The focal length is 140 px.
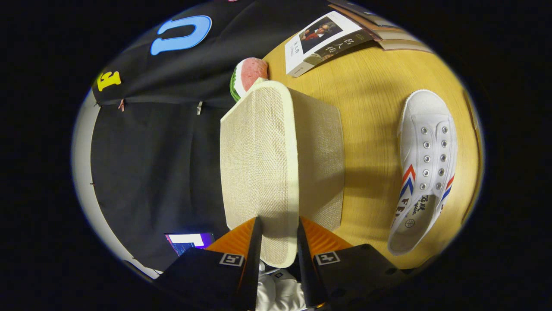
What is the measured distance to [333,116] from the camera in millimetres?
227

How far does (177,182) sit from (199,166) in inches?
8.42

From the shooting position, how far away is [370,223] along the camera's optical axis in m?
0.20

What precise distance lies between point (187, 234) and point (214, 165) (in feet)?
1.99

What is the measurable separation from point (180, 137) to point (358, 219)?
109.7 cm

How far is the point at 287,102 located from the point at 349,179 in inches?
8.25

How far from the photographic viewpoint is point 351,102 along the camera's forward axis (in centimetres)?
23.1

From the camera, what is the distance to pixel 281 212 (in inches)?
4.98

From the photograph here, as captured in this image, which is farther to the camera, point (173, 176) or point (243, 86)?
point (173, 176)

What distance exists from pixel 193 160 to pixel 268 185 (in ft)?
3.11

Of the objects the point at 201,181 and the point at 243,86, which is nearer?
the point at 243,86

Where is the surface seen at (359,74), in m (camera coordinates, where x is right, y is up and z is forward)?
(0.161, 0.201, 0.197)

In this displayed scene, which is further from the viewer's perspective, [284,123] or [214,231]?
[214,231]

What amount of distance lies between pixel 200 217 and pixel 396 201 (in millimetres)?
1116

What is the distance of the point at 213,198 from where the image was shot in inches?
36.56

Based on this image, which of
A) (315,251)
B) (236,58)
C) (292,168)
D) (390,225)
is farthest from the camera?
(236,58)

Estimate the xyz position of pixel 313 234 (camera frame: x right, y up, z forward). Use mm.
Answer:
(28, -70, 102)

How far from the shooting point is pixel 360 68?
190 millimetres

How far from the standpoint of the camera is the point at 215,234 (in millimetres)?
893

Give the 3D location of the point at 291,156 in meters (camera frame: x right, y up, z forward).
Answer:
(0.010, 0.004, 0.119)

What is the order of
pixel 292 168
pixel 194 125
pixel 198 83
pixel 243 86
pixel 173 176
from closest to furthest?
pixel 292 168
pixel 243 86
pixel 198 83
pixel 173 176
pixel 194 125

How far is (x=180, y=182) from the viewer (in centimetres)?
80.3

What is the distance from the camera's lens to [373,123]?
0.20 metres
